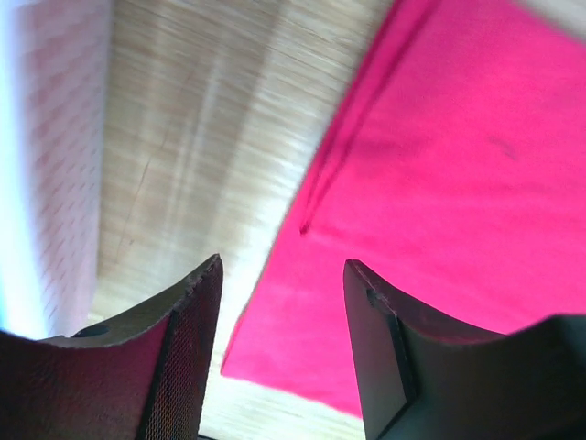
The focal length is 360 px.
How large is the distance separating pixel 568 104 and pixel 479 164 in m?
0.041

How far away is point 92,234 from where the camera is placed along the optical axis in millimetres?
218

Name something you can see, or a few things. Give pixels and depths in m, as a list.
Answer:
- shirt [439, 183]: 0.179 m

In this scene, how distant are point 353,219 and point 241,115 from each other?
3.20 inches

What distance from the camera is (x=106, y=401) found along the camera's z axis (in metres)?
0.057

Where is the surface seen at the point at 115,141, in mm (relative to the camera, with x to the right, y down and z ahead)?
(-95, -43, 191)

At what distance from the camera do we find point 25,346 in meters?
0.041

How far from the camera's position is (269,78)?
0.530ft

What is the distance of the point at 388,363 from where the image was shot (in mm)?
87

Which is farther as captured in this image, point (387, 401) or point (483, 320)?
point (483, 320)

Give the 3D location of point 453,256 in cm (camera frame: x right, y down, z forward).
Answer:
(9.2, 2.0, 20.5)

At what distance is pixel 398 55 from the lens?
14.6 cm

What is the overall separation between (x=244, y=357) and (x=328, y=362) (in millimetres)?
70

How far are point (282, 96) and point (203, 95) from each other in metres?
0.038

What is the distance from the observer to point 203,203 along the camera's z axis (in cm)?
20.8

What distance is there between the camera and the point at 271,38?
0.151 metres

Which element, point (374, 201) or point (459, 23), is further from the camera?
point (374, 201)

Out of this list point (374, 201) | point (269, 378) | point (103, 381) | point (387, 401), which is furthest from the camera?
point (269, 378)
